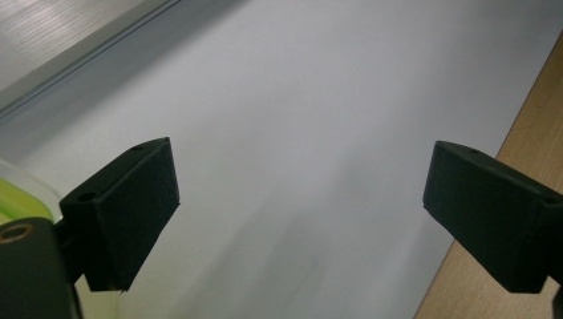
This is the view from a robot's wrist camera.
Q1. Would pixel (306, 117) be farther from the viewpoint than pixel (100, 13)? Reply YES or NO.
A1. NO

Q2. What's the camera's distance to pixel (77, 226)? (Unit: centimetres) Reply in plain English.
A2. The depth is 6.6 cm.

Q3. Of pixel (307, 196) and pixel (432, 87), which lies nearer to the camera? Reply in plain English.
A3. Going with pixel (307, 196).

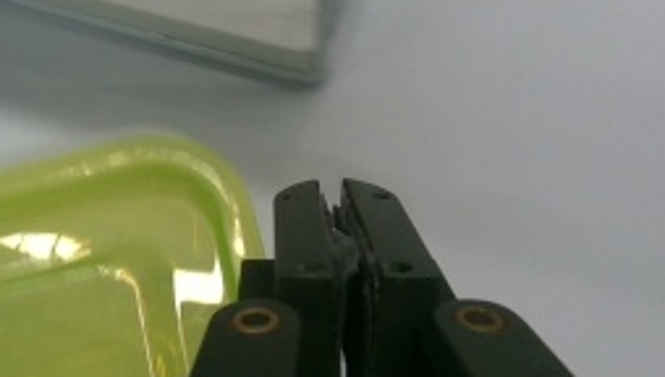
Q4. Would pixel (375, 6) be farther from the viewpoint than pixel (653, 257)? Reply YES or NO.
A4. YES

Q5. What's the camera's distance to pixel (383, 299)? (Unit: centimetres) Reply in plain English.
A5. The depth is 7.8 cm.

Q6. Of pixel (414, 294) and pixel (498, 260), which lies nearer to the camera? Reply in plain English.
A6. Going with pixel (414, 294).

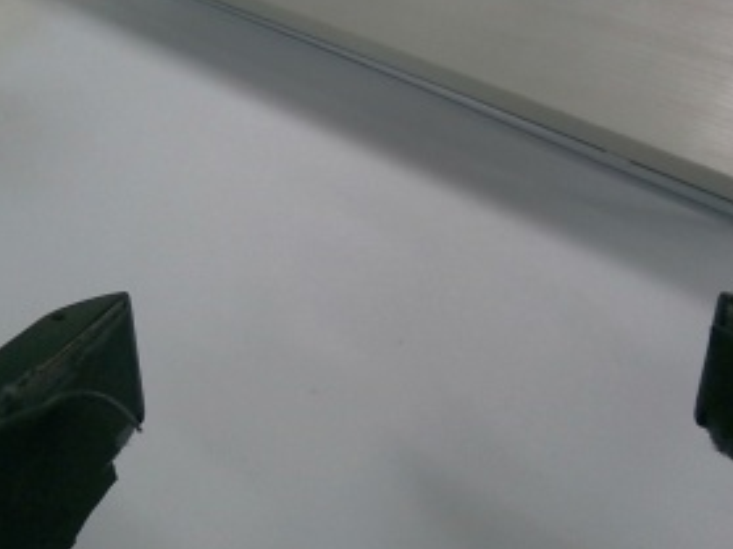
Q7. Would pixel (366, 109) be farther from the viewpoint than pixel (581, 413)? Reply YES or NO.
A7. YES

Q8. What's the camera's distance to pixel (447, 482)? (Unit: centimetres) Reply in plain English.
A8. The depth is 15.7 cm.

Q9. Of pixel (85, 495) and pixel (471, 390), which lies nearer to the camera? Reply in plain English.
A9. Going with pixel (85, 495).

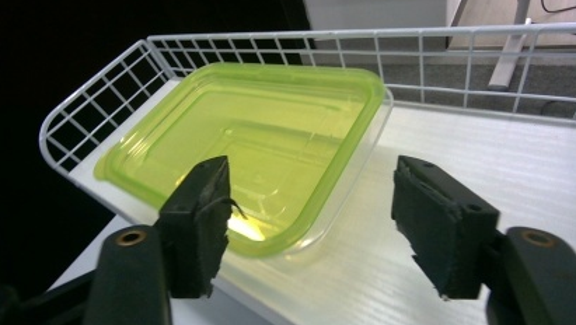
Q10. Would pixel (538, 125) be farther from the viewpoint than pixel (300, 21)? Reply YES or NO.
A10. NO

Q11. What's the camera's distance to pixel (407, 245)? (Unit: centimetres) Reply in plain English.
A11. The depth is 14.3 cm.

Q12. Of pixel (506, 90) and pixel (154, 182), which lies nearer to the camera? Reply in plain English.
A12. Going with pixel (154, 182).

